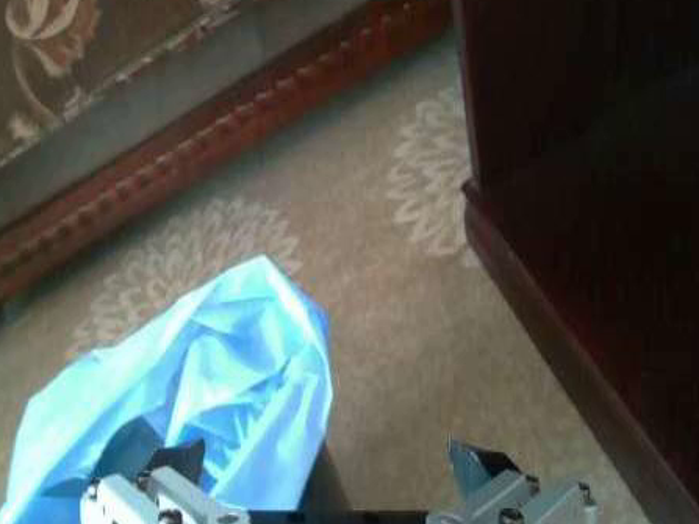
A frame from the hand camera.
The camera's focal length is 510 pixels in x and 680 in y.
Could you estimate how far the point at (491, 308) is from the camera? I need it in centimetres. 66.0 centimetres
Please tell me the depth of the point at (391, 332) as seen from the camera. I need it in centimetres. 68.3 centimetres
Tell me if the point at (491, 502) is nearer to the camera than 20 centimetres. Yes
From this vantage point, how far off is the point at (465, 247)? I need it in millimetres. 732 millimetres
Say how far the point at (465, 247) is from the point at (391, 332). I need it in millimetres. 143 millimetres
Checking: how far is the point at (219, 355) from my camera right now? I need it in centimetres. 31.3 centimetres
